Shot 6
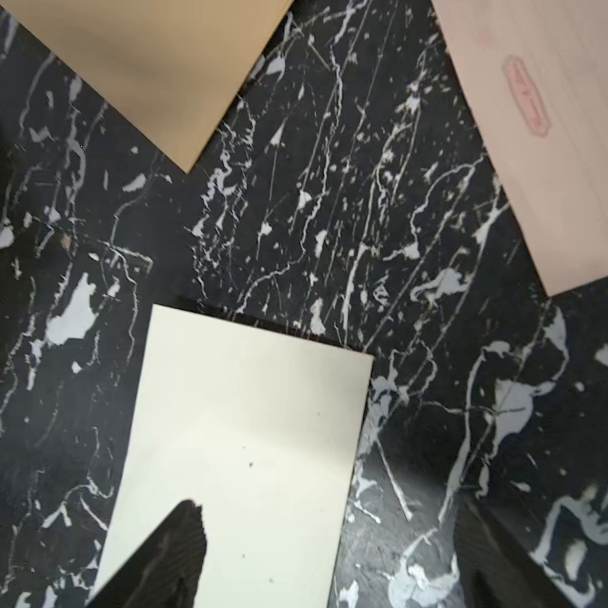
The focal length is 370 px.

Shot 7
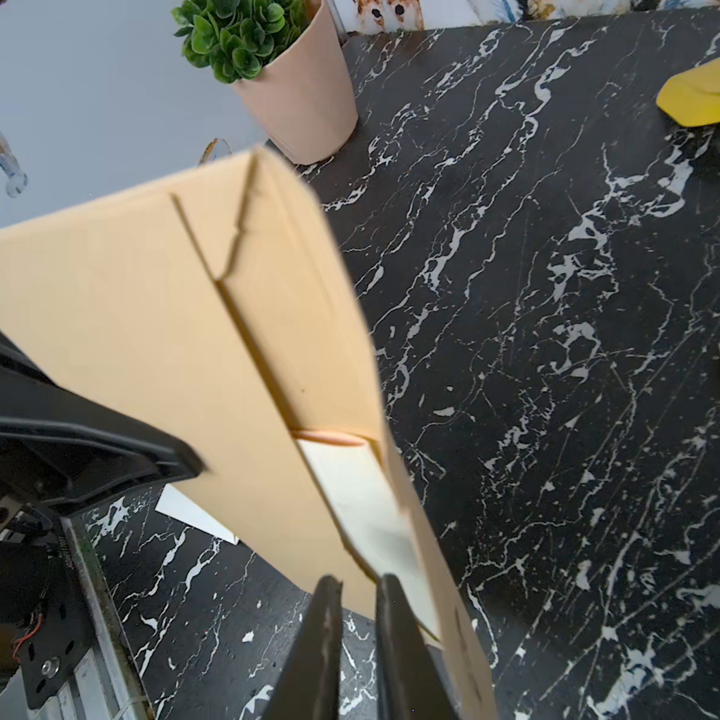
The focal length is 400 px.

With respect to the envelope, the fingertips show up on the right side of the frame.
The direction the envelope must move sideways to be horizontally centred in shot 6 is right.
